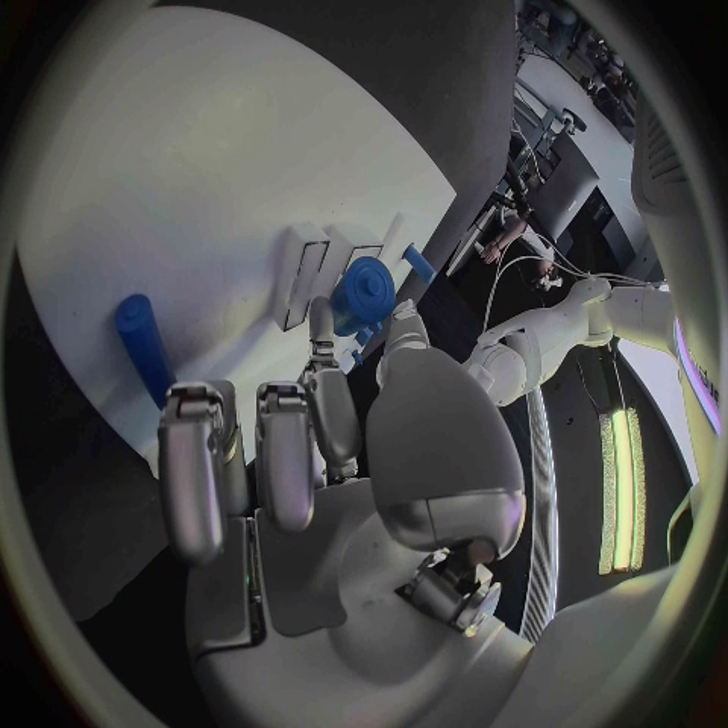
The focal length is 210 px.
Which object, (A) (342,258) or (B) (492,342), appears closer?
(A) (342,258)

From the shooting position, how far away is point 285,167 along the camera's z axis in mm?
67

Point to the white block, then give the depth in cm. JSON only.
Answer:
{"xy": [304, 273], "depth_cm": 10.7}

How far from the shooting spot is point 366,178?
0.349 feet

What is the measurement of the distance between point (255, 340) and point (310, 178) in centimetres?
9.0

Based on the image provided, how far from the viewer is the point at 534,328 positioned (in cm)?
27.5

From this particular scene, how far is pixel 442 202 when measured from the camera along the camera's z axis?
22.5 centimetres

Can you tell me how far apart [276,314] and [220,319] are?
3.9cm

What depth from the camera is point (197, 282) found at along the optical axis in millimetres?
69

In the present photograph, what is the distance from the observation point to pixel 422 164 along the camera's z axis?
0.444ft

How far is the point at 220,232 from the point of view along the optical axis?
64 mm

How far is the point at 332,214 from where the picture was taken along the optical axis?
0.357ft

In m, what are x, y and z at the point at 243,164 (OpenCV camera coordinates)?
(-0.042, -0.058, 0.054)

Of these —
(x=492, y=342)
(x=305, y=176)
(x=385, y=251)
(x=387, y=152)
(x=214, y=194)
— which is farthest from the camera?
(x=492, y=342)

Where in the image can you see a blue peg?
(144, 346)

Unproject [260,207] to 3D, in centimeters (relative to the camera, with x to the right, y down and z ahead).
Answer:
(-4.2, -5.3, 7.1)

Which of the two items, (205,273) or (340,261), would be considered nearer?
(205,273)

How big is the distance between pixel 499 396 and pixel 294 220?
333 millimetres
